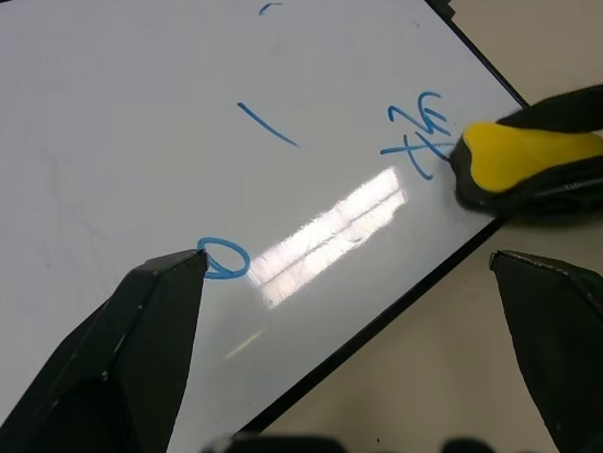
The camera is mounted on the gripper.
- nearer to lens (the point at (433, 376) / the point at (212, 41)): point at (433, 376)
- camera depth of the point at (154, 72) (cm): 18.1
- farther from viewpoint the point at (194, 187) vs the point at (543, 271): point at (194, 187)
